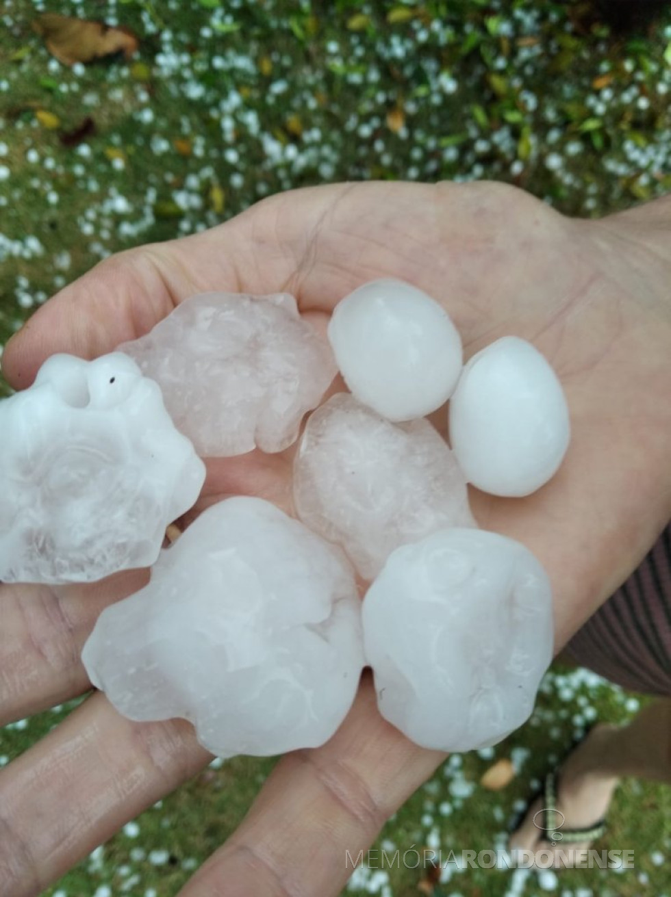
the flip-flop sandal seen at (x=552, y=807) measured width:
0.10 metres
the brown leaf on grass seen at (x=83, y=39) width across:
0.05 metres
the brown leaf on grass seen at (x=83, y=39) long side:
0.12 metres
the brown leaf on grass seen at (x=83, y=39) / the flip-flop sandal seen at (x=552, y=807) distance:
1.04 metres
